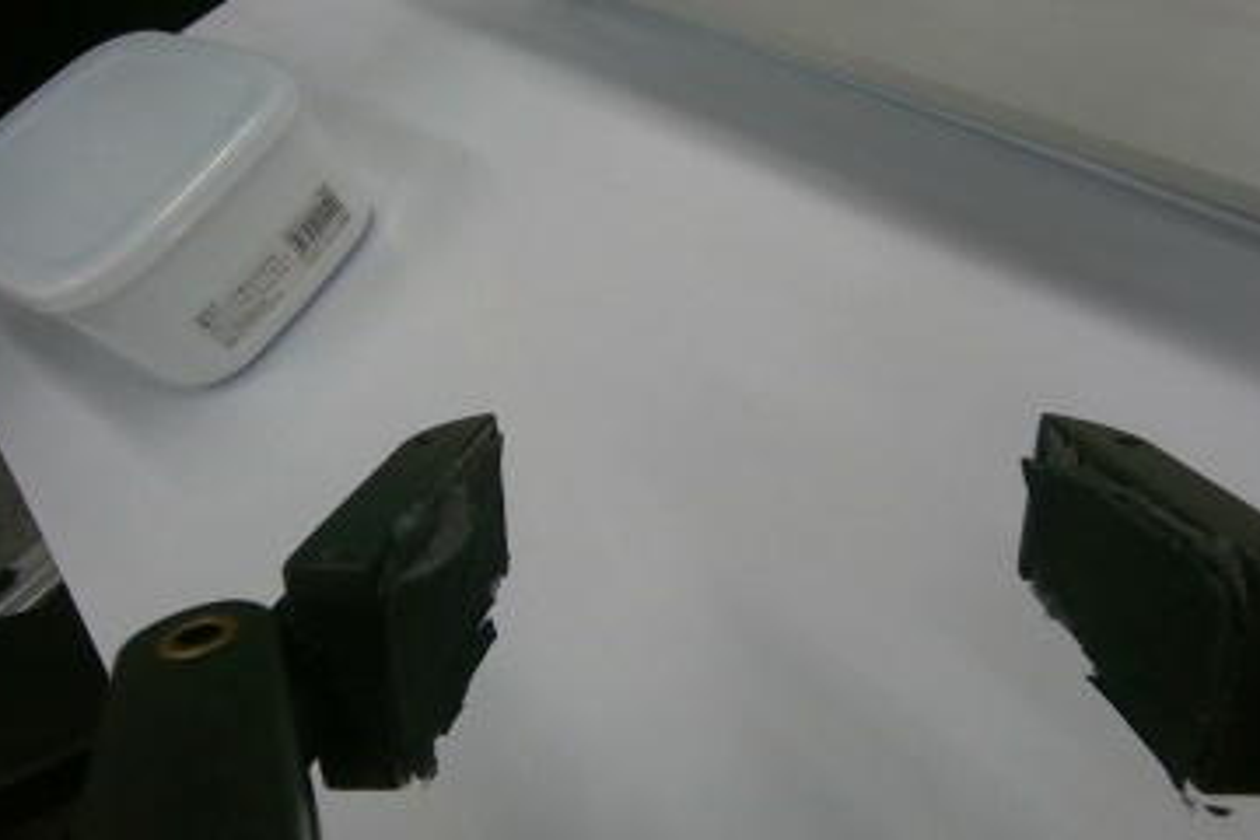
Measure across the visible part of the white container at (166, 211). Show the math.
Actual size ~ 12.9 cm
Edges: (12, 113), (323, 275)
Size in the image = sqrt((323 - 12)**2 + (275 - 113)**2) = 351 px
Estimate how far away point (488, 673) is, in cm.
20.2
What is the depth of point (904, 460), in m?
0.20
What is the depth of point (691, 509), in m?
0.21
